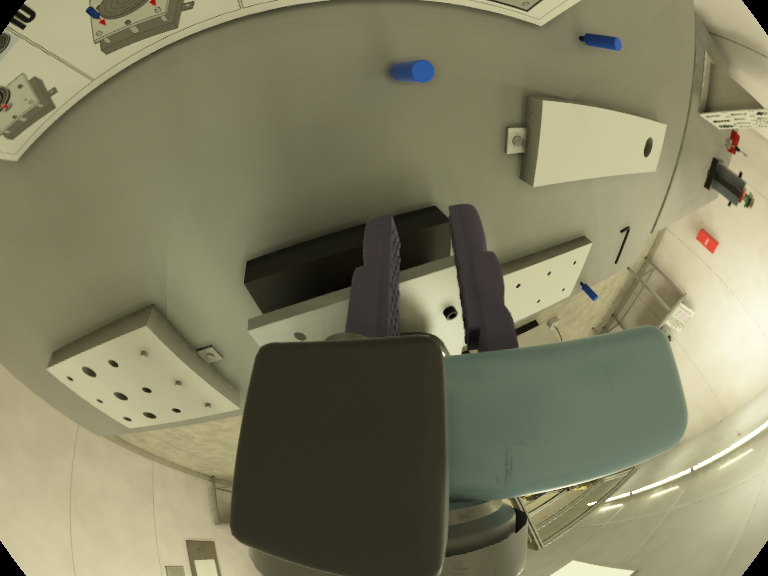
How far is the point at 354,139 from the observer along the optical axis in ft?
0.543

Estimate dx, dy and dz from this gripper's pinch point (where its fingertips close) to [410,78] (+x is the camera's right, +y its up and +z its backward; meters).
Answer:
(0.008, 0.084, 0.000)

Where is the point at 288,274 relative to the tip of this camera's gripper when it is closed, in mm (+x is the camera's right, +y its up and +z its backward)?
(-73, -16, -72)

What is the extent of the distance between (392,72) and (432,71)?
0.032 m

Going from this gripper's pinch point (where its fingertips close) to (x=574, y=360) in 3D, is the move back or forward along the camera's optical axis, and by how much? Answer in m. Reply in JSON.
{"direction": "back", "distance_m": 0.069}

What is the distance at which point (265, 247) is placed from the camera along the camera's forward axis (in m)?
0.198

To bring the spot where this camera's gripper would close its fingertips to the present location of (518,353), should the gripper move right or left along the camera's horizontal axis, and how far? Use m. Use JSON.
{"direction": "right", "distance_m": 0.023}

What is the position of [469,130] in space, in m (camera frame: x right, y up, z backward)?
(0.065, 0.121, -0.182)

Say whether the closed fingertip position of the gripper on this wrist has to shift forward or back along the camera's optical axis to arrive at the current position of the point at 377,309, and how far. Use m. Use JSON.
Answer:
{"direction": "back", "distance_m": 0.031}

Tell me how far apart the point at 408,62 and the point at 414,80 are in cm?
1.2

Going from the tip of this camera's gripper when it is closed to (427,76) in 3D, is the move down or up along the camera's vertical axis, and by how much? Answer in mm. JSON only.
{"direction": "up", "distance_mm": 83}

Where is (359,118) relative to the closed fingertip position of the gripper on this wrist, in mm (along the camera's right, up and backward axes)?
(-22, 84, -40)

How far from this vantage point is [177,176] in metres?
0.138

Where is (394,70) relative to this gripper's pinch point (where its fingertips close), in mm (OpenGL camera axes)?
(0, 100, -10)

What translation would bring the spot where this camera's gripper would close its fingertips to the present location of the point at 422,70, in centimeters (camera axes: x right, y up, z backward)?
(1.4, 8.5, 0.6)

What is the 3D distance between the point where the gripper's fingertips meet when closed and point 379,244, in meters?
0.020

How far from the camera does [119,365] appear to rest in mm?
183

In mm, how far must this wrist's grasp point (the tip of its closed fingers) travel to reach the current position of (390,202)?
99

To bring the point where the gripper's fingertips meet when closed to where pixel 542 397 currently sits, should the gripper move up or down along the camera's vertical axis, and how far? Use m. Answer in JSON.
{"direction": "down", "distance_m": 0.047}
